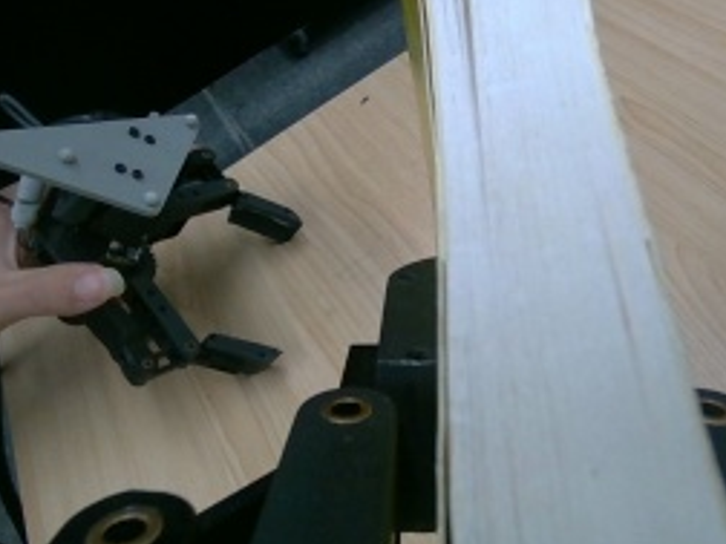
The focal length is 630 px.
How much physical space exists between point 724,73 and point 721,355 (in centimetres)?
18.4

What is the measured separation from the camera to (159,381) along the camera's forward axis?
376 millimetres

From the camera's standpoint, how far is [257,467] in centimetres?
31.9

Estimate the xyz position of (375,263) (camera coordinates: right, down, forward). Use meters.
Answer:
(0.009, -0.005, 0.363)

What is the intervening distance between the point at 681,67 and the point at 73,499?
42.5 centimetres

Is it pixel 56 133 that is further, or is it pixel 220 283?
pixel 220 283

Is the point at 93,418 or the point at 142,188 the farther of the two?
the point at 93,418

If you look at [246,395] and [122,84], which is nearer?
[246,395]

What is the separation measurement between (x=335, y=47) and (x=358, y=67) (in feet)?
0.407

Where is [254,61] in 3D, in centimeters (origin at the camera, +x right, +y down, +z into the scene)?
(-27.0, -53.8, 163.9)

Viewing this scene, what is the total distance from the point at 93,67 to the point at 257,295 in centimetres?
107.7

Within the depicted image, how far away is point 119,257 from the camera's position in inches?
12.68

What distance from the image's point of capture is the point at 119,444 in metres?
0.360

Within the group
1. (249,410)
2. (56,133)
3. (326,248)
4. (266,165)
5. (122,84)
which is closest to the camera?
(56,133)

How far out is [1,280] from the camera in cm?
31.1

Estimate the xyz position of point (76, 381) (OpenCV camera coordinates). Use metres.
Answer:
(-0.171, 0.066, 0.400)

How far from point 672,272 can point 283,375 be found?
0.681 ft

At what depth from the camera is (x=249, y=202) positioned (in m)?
0.377

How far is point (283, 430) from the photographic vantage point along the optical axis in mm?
325

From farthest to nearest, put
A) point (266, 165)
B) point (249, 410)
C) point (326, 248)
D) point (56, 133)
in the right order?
point (266, 165)
point (326, 248)
point (249, 410)
point (56, 133)

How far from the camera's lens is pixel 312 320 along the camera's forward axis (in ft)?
1.170

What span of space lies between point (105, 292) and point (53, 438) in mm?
127

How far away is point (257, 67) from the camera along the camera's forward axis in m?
1.624
